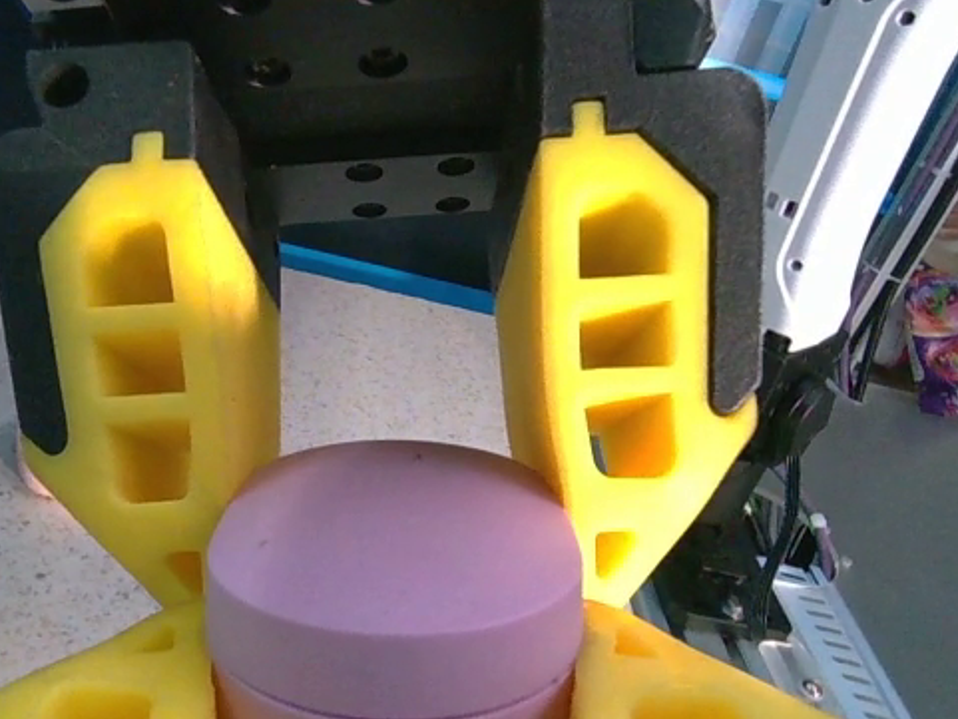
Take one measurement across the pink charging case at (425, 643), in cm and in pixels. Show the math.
Real span ≈ 3.6 cm
Opposite edges: (210, 643), (580, 643)
Span in pixels = 580 − 210 = 370 px
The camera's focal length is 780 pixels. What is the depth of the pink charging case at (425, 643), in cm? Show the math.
Depth = focal length × real span ÷ span in pixels = 780 × 3.6 ÷ 370 = 7.6 cm
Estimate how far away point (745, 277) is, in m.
0.088
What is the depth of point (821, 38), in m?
0.328
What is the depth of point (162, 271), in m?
0.098
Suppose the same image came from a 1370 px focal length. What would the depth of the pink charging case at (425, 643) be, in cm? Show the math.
Depth = focal length × real span ÷ span in pixels = 1370 × 3.6 ÷ 370 = 13.3 cm
